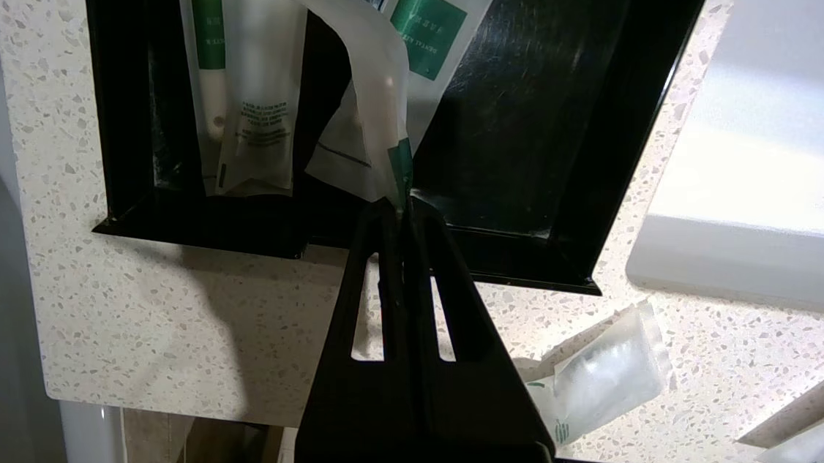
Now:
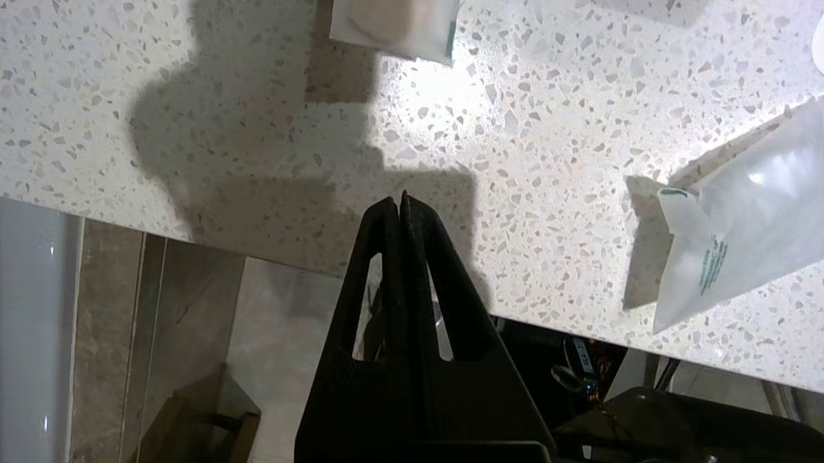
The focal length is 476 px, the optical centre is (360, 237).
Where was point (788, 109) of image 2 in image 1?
[616, 311]
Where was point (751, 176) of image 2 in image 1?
[588, 367]
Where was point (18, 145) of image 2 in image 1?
[89, 373]
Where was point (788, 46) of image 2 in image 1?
[609, 276]
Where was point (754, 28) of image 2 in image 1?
hidden
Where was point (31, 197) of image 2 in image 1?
[101, 401]
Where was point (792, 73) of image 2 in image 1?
[614, 291]
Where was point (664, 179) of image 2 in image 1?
[538, 358]
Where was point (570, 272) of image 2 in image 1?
hidden
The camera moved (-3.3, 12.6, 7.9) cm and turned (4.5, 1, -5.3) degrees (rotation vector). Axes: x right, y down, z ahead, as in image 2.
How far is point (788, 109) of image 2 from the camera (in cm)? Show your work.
Same point in image 1: (616, 311)
Lens distortion: small
Corrected for the turn = (616, 311) rotated by (-4.5, -1, 5.3) degrees = (600, 372)
Disparity in y = 372 - 109 = 263 px
Pixels from centre = 372 - 237 = 135 px
Depth = (focal length · move down - pixels from centre · move ahead) / disparity = (476 · 12.6 - 135 · 7.9) / 263 = (5997.6 - 1066.5) / 263 = 4931.1 / 263 = 18.7 cm
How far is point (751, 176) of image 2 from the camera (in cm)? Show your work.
Same point in image 1: (588, 367)
Lens distortion: small
Corrected for the turn = (588, 367) rotated by (-4.5, -1, 5.3) degrees = (569, 428)
Disparity in y = 428 - 176 = 252 px
Pixels from centre = 428 - 237 = 191 px
Depth = (focal length · move down - pixels from centre · move ahead) / disparity = (476 · 12.6 - 191 · 7.9) / 252 = (5997.6 - 1508.9) / 252 = 4488.7 / 252 = 17.8 cm
